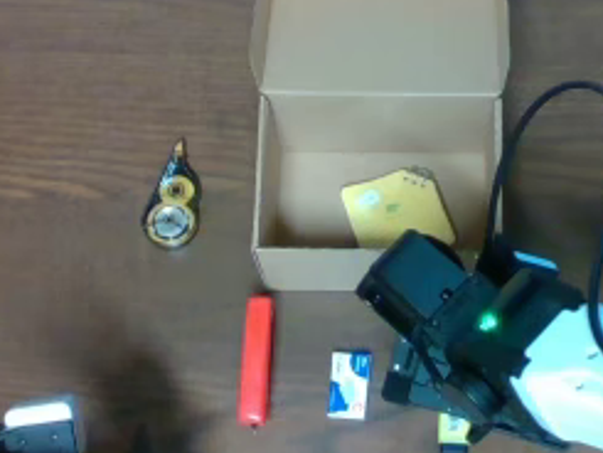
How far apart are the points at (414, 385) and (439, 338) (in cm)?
12.7
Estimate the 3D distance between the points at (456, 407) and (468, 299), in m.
0.135
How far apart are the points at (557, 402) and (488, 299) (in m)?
0.118
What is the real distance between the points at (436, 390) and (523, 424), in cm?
16.6
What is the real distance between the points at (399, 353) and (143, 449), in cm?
19.0
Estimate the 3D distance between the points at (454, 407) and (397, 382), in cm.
5.1
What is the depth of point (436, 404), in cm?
77.9
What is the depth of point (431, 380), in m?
0.782
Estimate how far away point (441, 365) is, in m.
0.784
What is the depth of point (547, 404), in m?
0.574
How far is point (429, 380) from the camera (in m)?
0.782
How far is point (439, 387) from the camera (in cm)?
78.1
